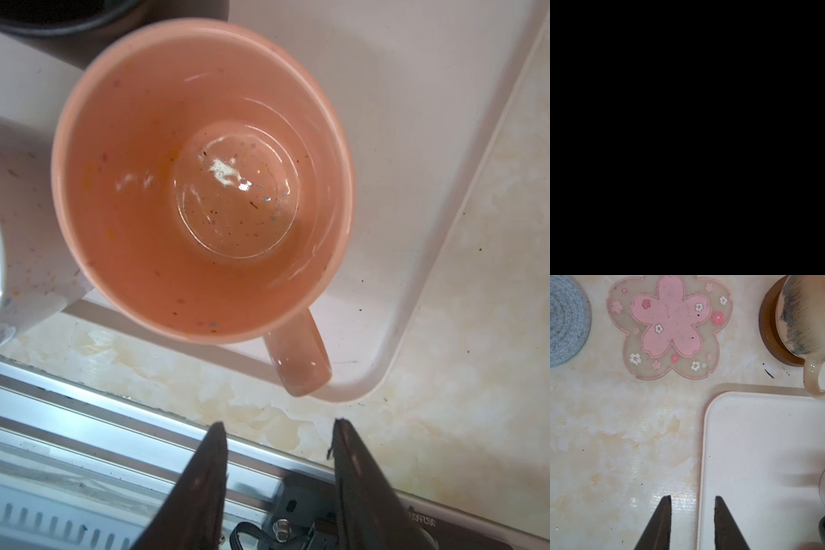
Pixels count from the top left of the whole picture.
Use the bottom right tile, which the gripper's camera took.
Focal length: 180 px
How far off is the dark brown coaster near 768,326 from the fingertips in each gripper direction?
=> 97 millimetres right, then 67 millimetres up, then 175 millimetres forward
